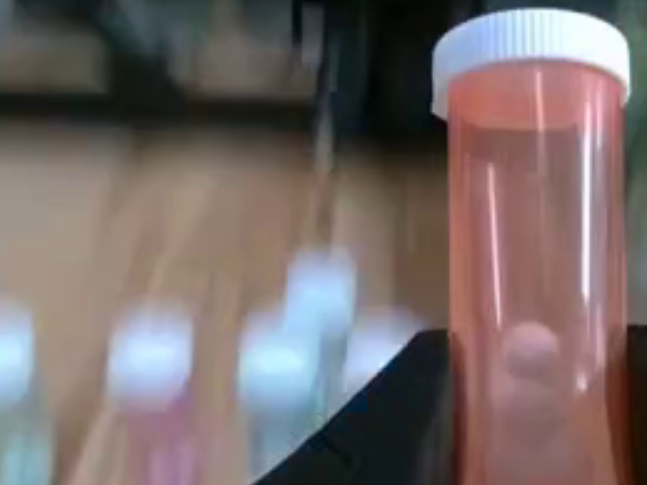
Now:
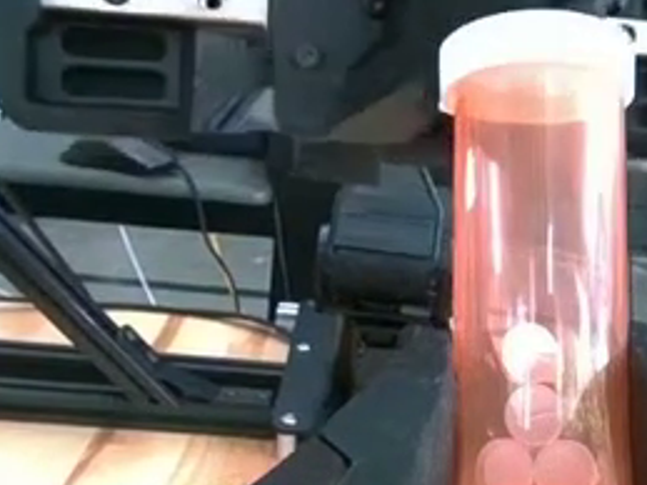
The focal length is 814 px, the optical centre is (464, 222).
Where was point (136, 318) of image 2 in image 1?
hidden
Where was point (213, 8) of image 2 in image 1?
out of view
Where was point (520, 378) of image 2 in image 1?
moved
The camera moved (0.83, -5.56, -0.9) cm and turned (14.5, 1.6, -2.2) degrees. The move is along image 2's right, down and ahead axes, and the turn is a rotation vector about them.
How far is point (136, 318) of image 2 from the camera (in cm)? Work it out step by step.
Same point in image 1: hidden, so can't triangulate
Depth ≈ 66.3 cm
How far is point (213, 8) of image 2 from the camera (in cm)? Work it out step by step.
Same point in image 1: out of view, so can't triangulate
Depth ≈ 17.6 cm
